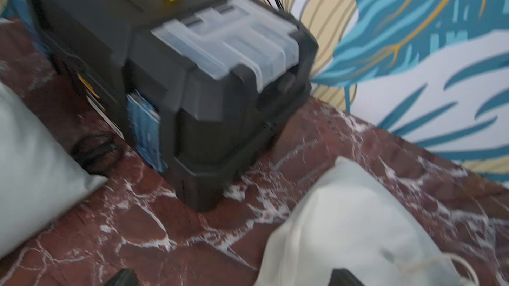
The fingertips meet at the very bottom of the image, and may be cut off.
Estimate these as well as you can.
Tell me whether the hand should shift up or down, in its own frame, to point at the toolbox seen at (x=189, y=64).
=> It's up.
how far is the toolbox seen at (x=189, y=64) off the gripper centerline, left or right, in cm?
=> Just about 3.6 centimeters to the left.
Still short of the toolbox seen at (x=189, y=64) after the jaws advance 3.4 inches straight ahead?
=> Yes
